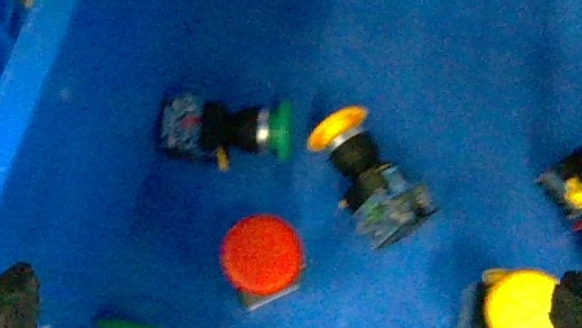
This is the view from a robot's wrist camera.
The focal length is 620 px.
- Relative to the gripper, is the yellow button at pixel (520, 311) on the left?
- No
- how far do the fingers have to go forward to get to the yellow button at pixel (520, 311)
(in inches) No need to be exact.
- 5 in
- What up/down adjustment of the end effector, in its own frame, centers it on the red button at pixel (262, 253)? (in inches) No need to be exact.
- Down by 5 in
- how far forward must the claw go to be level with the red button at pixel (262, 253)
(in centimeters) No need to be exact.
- 15 cm
